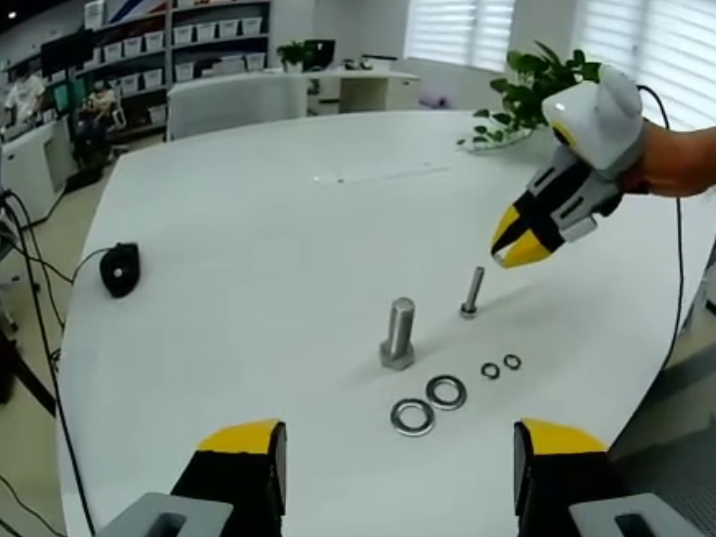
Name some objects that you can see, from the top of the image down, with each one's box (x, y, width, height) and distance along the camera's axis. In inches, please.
white storage bin: [143, 31, 21, 22]; 103.8 in
green potted plant: [458, 41, 143, 110]; 33.2 in
green potted plant: [278, 41, 34, 30]; 98.1 in
white storage bin: [245, 53, 21, 19]; 135.6 in
white storage bin: [143, 69, 21, 20]; 112.7 in
black computer mouse: [100, 243, 41, 56]; 13.0 in

